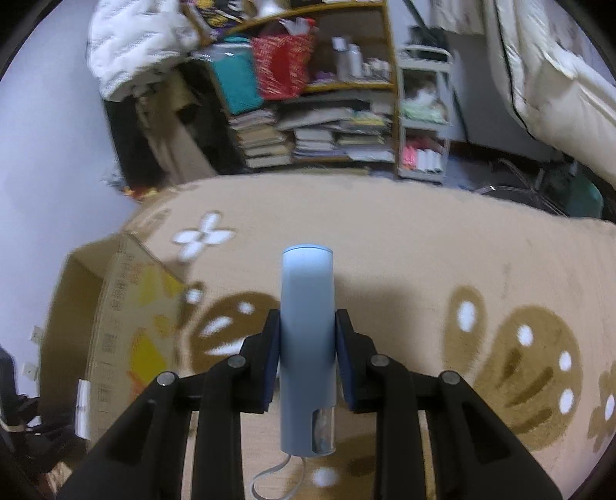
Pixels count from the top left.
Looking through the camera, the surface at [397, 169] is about 89.9 centimeters away.
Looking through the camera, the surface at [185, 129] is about 81.8 centimeters away.
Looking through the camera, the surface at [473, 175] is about 87.2 centimeters away.
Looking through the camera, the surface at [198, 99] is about 82.5 centimeters away.
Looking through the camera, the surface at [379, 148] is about 88.8 centimeters away.
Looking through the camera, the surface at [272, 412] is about 17.0 centimeters away.
